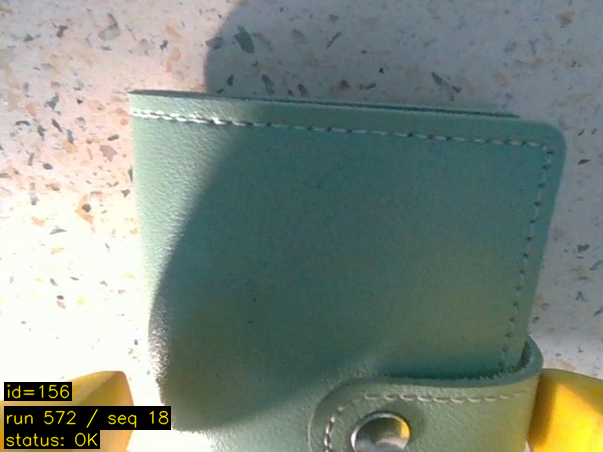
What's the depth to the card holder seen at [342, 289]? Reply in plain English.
I'd say 7.9 centimeters.
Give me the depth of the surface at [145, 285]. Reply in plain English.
About 8.7 centimeters.
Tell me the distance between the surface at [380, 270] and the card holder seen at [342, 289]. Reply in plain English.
The distance is about 0.7 centimeters.
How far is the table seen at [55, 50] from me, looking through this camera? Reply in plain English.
9.6 centimeters.
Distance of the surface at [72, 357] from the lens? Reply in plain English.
The camera is 11.9 centimeters from the surface at [72, 357].
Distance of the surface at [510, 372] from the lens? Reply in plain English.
The depth is 8.2 centimeters.
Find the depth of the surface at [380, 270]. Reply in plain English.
Roughly 7.7 centimeters from the viewpoint.
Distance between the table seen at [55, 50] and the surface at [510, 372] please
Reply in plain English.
That's roughly 10.8 centimeters.
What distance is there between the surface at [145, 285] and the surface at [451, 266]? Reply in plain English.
Roughly 5.5 centimeters in a straight line.
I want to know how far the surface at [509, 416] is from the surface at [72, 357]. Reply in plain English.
It comes to 10.1 centimeters.
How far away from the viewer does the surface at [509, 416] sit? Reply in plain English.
Roughly 8.0 centimeters.
